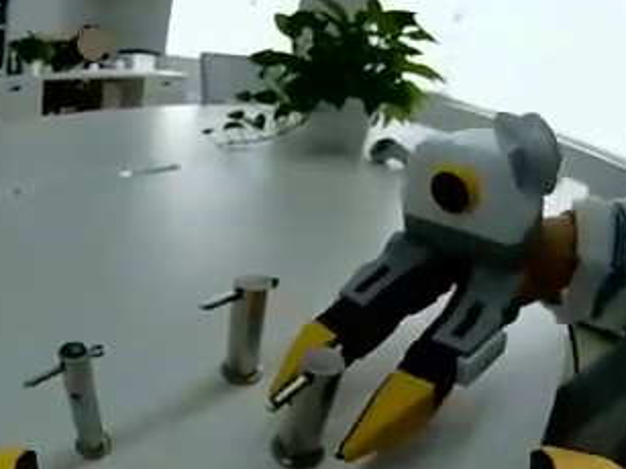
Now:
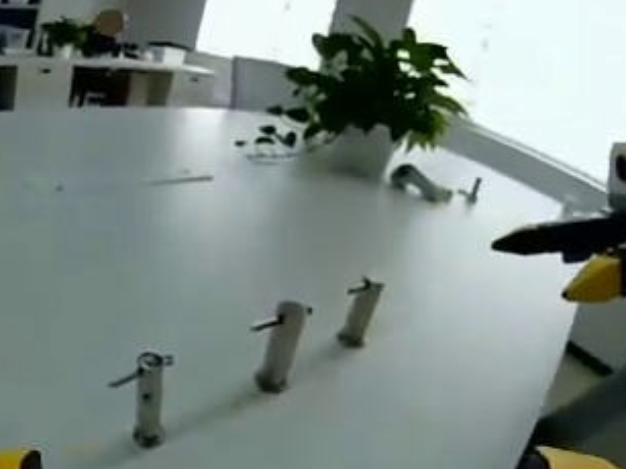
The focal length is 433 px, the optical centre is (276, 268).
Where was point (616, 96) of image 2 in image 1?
[593, 58]
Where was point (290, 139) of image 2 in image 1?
[260, 122]
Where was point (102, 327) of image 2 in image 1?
[55, 327]
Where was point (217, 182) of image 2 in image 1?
[184, 171]
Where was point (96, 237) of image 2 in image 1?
[54, 236]
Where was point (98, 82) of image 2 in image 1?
[70, 95]
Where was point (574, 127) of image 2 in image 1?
[557, 96]
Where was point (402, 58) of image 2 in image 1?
[370, 31]
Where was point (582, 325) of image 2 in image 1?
hidden
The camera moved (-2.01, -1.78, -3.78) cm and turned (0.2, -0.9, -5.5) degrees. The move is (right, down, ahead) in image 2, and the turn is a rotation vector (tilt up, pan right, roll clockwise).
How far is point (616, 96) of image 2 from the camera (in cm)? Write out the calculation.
In image 1: (593, 58)
Lens distortion: too large to triangulate
Depth by eye ≈ 163.9 cm
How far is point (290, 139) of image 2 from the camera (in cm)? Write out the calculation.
In image 1: (260, 122)
Lens distortion: small
Corrected for the turn = (260, 122) rotated by (-0.2, 0.9, 5.5) degrees = (281, 123)
Shift in y = 123 - 139 = -16 px
Pixels from centre = 123 - 268 = -145 px
Depth = (focal length * move down - pixels from centre * move ahead) / shift = (433 * (-1.78) - (-145) * (-3.78)) / (-16) = (-770.74 - 548.1) / (-16) = -1318.84 / (-16) = 82.4 cm
